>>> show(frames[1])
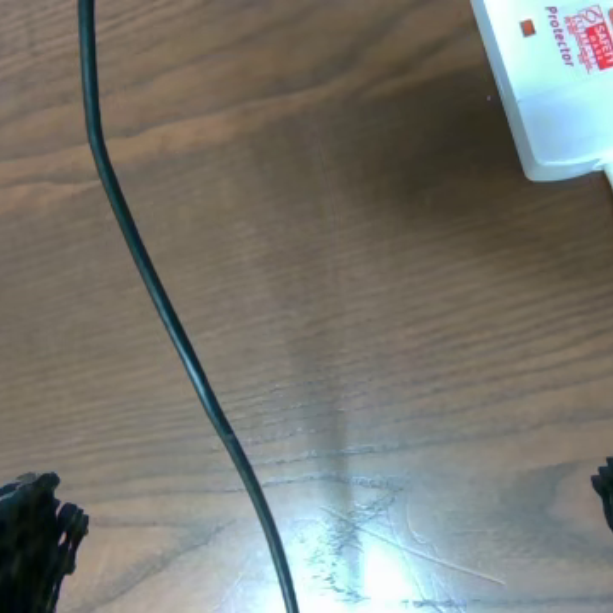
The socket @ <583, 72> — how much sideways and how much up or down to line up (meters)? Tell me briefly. The offset is 0.11 metres right and 0.06 metres up.
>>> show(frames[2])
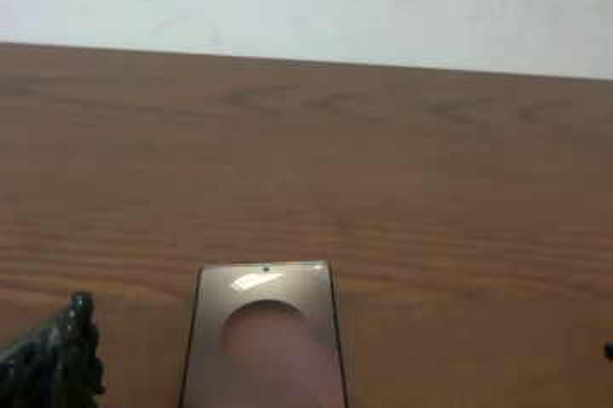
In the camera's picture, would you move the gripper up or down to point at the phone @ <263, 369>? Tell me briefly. Looks like down.
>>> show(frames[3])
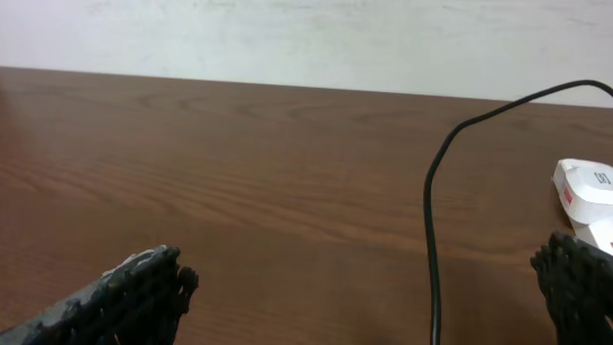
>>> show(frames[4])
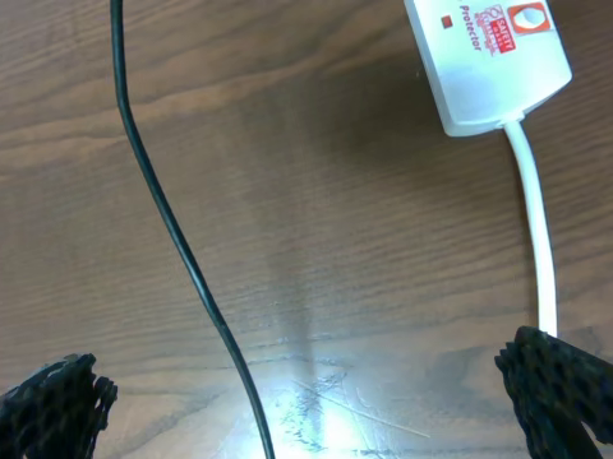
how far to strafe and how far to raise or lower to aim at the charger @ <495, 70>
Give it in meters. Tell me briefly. About 0.11 metres right and 0.06 metres up.
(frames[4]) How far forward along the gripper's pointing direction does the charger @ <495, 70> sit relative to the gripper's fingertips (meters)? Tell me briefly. 0.16 metres forward.
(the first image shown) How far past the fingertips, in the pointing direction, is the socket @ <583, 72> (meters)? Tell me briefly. About 0.16 metres, forward only.
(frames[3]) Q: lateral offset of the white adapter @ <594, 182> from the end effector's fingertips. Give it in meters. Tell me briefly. 0.20 metres right.
